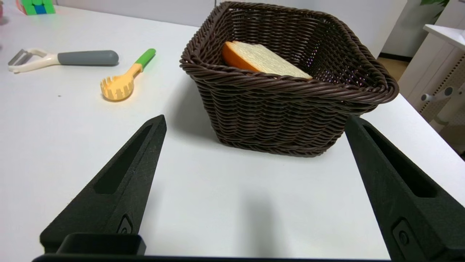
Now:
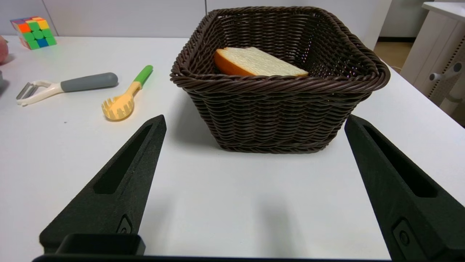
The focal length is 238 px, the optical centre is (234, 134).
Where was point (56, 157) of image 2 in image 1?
[47, 130]
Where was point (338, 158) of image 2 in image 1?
[334, 164]
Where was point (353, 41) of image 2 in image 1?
[363, 52]
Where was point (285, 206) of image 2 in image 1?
[280, 207]
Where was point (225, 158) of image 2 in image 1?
[223, 152]
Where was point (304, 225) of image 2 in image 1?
[296, 227]
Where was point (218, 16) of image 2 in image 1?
[229, 9]
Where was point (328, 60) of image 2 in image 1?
[335, 68]
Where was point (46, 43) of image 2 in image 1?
[44, 11]
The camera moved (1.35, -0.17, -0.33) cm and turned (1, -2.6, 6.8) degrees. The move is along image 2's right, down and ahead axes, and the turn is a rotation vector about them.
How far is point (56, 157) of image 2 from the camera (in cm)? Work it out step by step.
Match in image 1: (47, 130)
Lens distortion: small
Corrected for the turn = (47, 130) rotated by (-1, 2.6, -6.8) degrees = (65, 155)
Disparity in x = 65 − 56 = 9 px, too small to triangulate
Depth by eye ≈ 27.7 cm
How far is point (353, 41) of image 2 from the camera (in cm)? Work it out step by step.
Match in image 1: (363, 52)
Lens distortion: small
Corrected for the turn = (363, 52) rotated by (-1, 2.6, -6.8) degrees = (366, 39)
Disparity in x = 366 − 353 = 13 px
Pixels from centre = 366 − 234 = 132 px
Depth = (focal length × move right − pixels from centre × move ahead) / disparity = (238 × 1.35 − 132 × (-0.33)) / 13 = (321.3 − (-43.56)) / 13 = 364.86 / 13 = 28.1 cm
